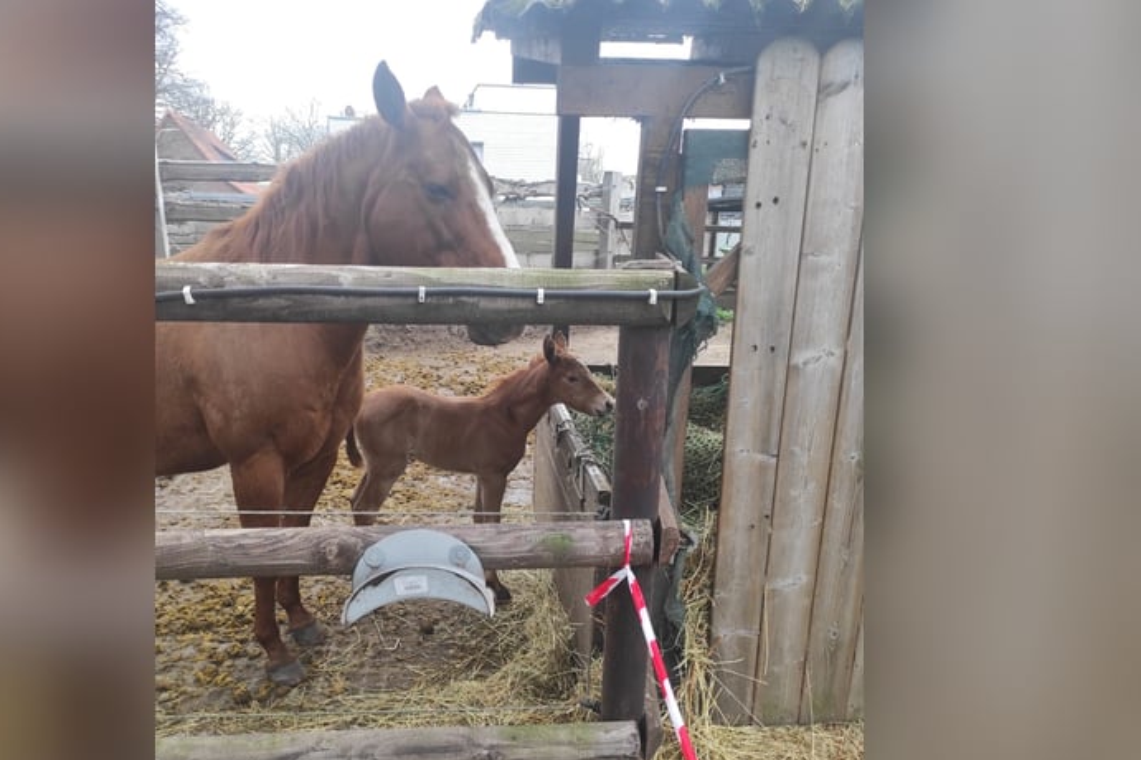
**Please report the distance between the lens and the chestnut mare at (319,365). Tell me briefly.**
Somewhere near 293 cm.

